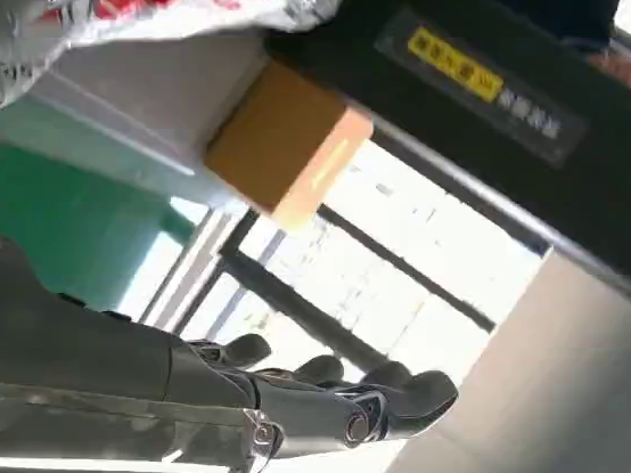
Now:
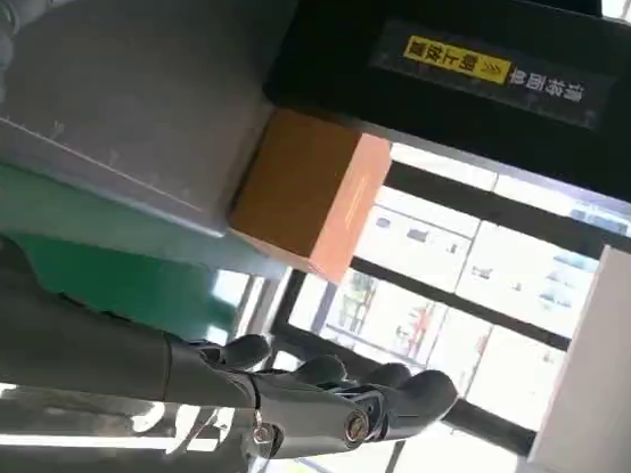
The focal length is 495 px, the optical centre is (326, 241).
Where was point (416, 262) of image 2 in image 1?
[375, 218]
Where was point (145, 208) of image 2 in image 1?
[123, 139]
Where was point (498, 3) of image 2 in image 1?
[508, 21]
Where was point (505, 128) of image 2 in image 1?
[480, 144]
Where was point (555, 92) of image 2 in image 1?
[534, 124]
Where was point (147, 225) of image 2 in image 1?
[121, 152]
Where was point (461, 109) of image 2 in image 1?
[446, 115]
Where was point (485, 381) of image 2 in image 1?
[411, 342]
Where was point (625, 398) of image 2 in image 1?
[528, 385]
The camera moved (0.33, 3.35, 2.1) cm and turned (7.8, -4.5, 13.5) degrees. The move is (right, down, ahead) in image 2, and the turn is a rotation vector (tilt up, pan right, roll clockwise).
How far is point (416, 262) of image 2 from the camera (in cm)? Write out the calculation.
Match in image 1: (375, 218)
Lens distortion: small
Corrected for the turn = (375, 218) rotated by (-7.8, 4.5, -13.5) degrees = (416, 269)
Shift in y = 269 − 262 = 7 px, too small to triangulate
Depth by eye ≈ 225.5 cm
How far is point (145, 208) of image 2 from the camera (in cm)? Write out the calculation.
Match in image 1: (123, 139)
Lens distortion: small
Corrected for the turn = (123, 139) rotated by (-7.8, 4.5, -13.5) degrees = (159, 252)
Shift in y = 252 − 208 = 44 px
Pixels from centre = 252 − 241 = 11 px
Depth = (focal length × move down − pixels from centre × move ahead) / shift = (495 × 3.35 − 11 × 2.1) / 44 = (1658.25 − 23.1) / 44 = 1635.15 / 44 = 37.2 cm
